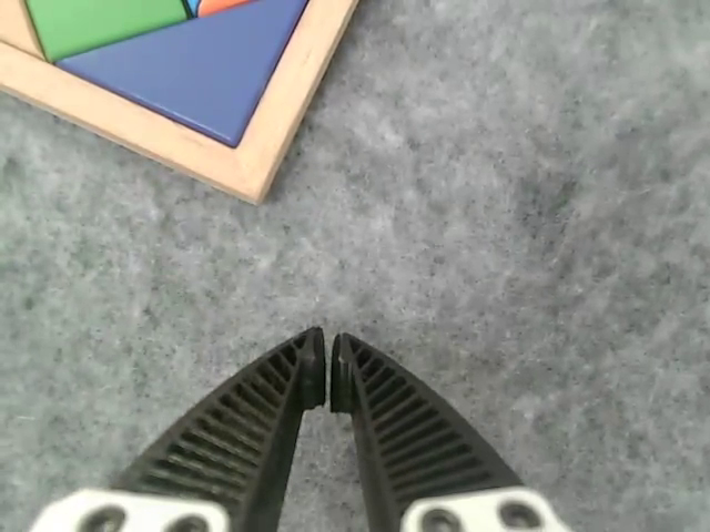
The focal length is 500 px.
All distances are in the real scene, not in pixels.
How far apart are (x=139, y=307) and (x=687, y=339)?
152 millimetres

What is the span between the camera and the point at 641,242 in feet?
0.476

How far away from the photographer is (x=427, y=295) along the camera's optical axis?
139 mm

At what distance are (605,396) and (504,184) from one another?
65 mm

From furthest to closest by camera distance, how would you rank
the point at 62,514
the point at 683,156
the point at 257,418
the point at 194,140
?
the point at 683,156
the point at 194,140
the point at 257,418
the point at 62,514

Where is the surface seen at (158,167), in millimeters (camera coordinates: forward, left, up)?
(134, 51, 24)

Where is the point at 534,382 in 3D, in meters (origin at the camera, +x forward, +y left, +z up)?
(0.139, -0.051, -0.034)

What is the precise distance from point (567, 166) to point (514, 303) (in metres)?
0.043

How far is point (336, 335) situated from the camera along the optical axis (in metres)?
0.134

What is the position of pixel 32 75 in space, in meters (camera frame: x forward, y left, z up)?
(0.126, 0.079, 0.046)

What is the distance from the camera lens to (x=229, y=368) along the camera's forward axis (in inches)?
5.19

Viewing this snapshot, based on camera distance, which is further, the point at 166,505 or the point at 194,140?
the point at 194,140

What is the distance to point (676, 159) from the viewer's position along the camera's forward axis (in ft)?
0.485

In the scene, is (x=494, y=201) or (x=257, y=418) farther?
(x=494, y=201)

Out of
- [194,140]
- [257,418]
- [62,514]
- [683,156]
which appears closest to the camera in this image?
[62,514]

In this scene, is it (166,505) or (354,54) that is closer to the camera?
(166,505)

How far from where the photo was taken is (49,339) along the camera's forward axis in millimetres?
128

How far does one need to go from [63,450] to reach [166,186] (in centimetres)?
7.1

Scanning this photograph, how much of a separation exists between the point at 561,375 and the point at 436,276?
0.144ft

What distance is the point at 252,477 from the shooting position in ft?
0.273

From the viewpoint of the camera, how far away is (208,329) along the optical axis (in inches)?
5.20

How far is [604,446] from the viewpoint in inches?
5.47
